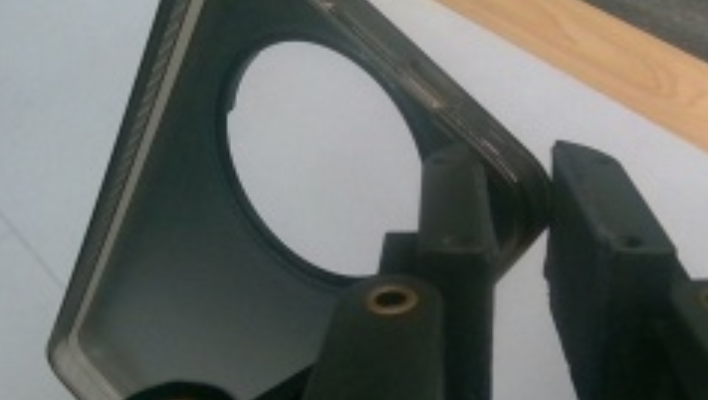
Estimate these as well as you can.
Question: How much more distant from the viewpoint is point (103, 156) than point (255, 294) in centimetres? Roughly is fine. Say it as you would aloud.
Answer: Twenty-five centimetres

Question: What is the distance between the camera and point (410, 22) in centimetres? Roughly is fine. Say it as you would aloud.
Answer: Forty-five centimetres

Question: What's the distance to point (204, 294) from the camera position in centimetres? Roughly is fine. Say it as you would aloud.
Answer: Sixteen centimetres

Question: How much distance separates the camera from point (587, 37) in centimetres? Roughly is fine. Say it as you would aloud.
Answer: Forty-six centimetres

Question: What is the distance between the camera and point (192, 261) in centimetres? Roughly is fine. Say it as you would aloud.
Answer: Sixteen centimetres

Question: Taking depth into account, what's the distance between point (103, 300) and point (587, 37) in centimetres? Roughly is fine. Say it as you would aloud.
Answer: Thirty-nine centimetres

